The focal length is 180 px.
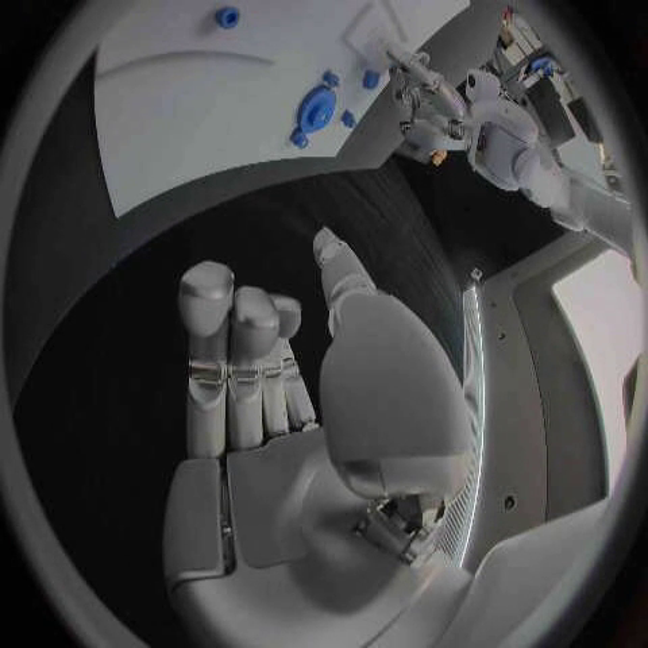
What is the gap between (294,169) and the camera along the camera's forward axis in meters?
0.287

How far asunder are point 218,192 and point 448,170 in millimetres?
3001

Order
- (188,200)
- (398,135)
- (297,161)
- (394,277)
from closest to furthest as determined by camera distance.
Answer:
(188,200), (297,161), (398,135), (394,277)

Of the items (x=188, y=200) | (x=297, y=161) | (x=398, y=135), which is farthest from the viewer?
(x=398, y=135)

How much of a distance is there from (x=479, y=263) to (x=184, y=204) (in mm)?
3463

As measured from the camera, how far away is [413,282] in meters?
1.427

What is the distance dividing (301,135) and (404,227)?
5.569 ft

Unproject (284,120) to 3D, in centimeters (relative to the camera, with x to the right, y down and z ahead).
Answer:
(-4.2, -20.1, 17.0)

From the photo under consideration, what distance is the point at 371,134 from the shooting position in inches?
13.81

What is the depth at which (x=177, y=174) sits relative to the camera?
12.5cm

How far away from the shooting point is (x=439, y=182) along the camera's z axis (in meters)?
1.978

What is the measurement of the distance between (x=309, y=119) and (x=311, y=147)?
8.4 centimetres

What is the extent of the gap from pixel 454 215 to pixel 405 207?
3.789 feet

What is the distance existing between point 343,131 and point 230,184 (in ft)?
0.747

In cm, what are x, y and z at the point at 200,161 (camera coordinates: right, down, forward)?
(-12.2, -13.4, 13.6)

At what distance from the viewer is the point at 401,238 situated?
146.2 centimetres

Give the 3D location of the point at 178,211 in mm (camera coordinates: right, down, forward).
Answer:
(-167, -108, 164)

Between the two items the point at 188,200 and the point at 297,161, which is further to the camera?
the point at 297,161

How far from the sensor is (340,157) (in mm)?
363

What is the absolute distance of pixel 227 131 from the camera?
0.131m

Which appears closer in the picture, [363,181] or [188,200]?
[188,200]

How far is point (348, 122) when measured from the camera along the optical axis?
0.737 feet
